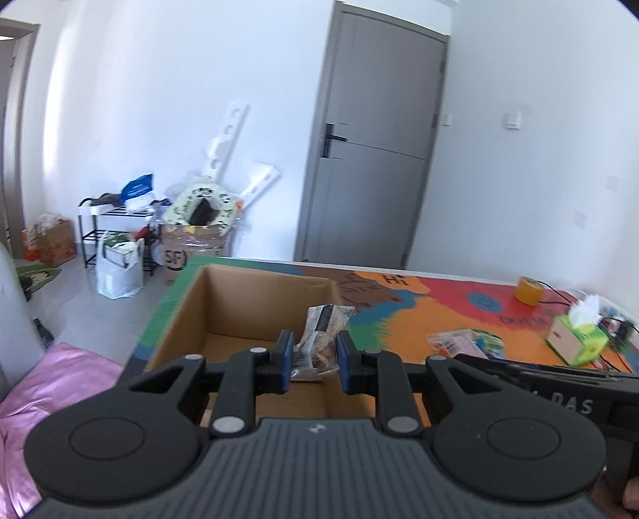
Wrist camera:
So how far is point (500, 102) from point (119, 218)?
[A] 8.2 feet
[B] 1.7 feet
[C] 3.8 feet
[A] 8.2 feet

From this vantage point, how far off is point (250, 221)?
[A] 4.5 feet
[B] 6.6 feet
[B] 6.6 feet

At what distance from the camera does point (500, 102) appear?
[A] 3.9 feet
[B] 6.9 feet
[A] 3.9 feet

